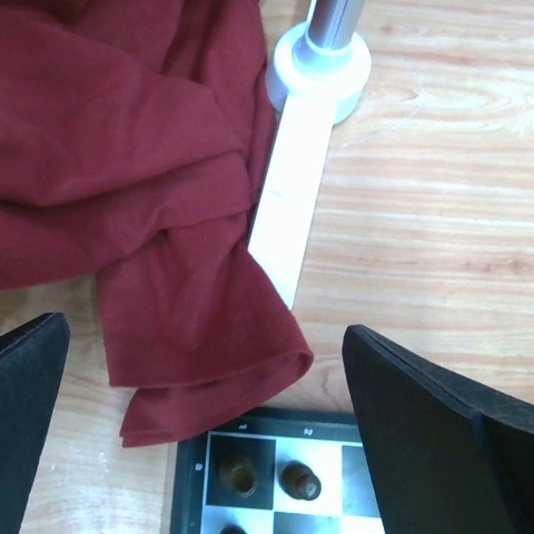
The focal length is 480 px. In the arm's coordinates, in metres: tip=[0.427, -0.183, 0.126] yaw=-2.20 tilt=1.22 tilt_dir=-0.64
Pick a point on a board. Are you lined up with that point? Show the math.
Board: pixel (278, 436)
Going straight down, the gripper lands at: (200, 365)
Offset right in the image ≈ 0.038 m
Offset up in the image ≈ -0.028 m
Image right, in the arm's axes = (cos(yaw), sin(yaw)) = (cos(-2.20), sin(-2.20)) = (-0.589, -0.808)
Image up, in the arm's axes = (-sin(yaw), cos(yaw)) = (0.808, -0.589)
Move = offset right × image right + offset up × image up = 0.038 × (-0.589, -0.808) + (-0.028) × (0.808, -0.589) = (-0.045, -0.014) m
Goal = tip + move = (0.427, -0.183) + (-0.045, -0.014) = (0.382, -0.197) m
Length of the move = √((-0.045)² + (-0.014)²) = 0.047 m
Lined up (within 0.02 m)? 0.047 ≥ 0.02, so no
